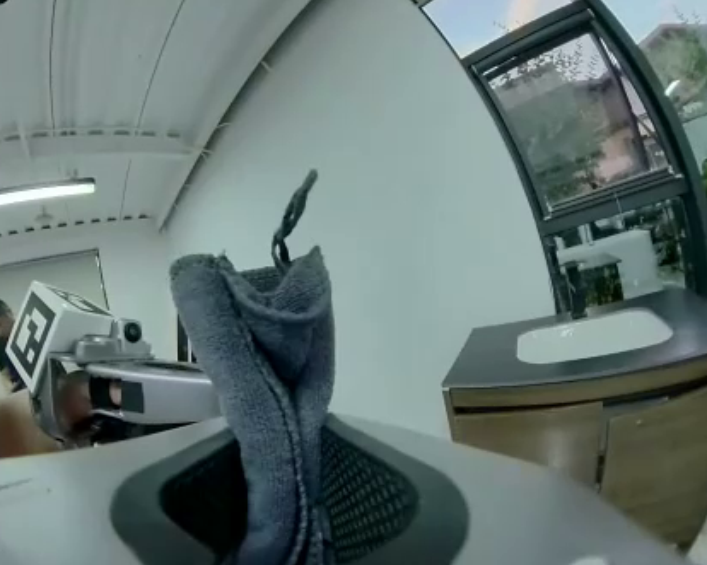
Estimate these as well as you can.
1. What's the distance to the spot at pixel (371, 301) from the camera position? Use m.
1.390m
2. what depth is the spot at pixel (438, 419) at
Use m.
1.271m
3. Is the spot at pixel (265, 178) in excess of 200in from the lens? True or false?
false
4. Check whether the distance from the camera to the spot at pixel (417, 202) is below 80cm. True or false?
false
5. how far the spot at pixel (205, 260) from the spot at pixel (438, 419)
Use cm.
148.0cm
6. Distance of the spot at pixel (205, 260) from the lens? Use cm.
8.0cm
